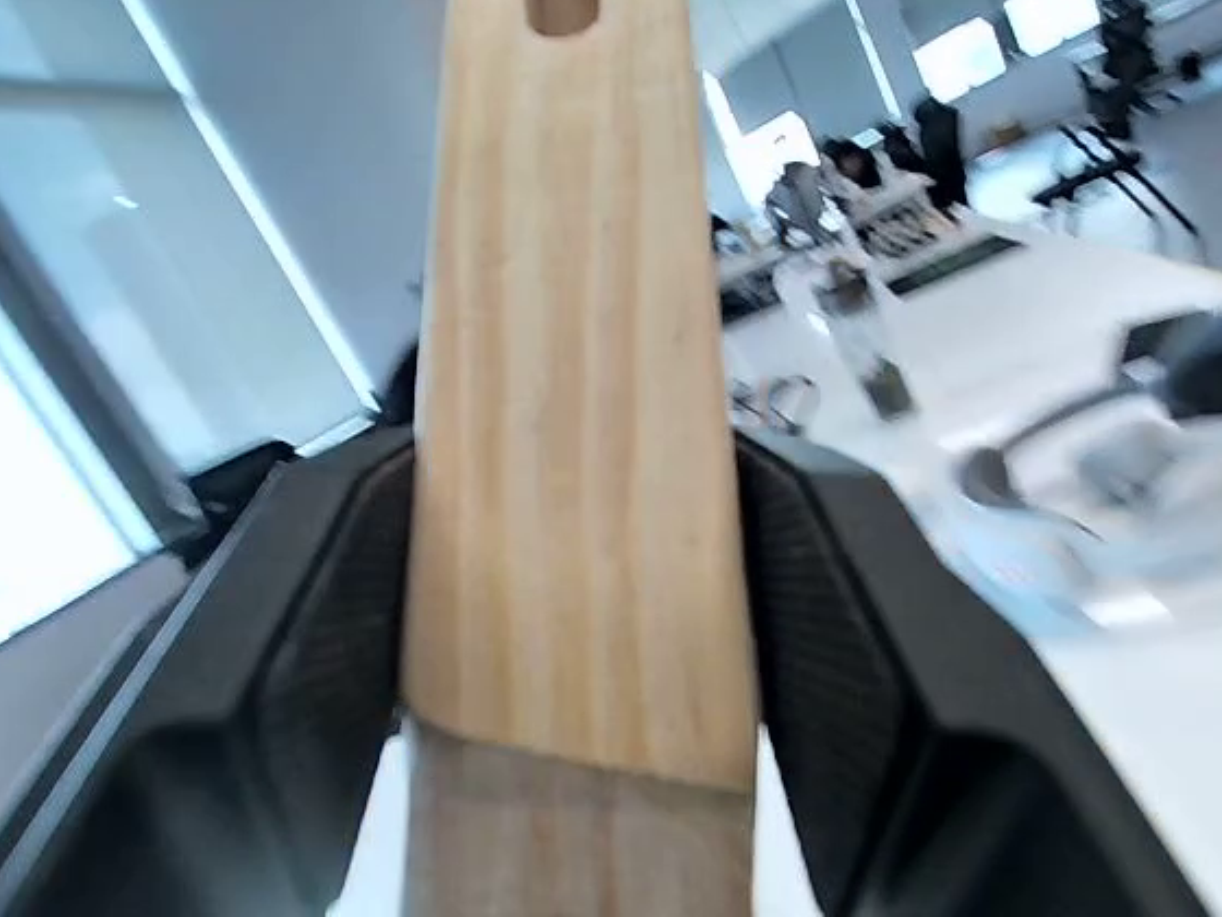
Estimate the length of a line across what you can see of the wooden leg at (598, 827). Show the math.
True span ≈ 3.7 cm
Edges: (410, 820), (752, 833)
Span in the image = √((752 - 410)² + (833 - 820)²) = 342 px
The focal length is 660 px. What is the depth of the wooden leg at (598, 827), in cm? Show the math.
Distance from the camera = focal length · true span / span in the image = 660 · 3.7 / 342 = 7.1 cm
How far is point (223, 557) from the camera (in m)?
0.061
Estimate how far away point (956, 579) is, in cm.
6.0
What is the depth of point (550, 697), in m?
0.074
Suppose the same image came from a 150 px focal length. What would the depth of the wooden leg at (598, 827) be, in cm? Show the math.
Distance from the camera = focal length · true span / span in the image = 150 · 3.7 / 342 = 1.6 cm
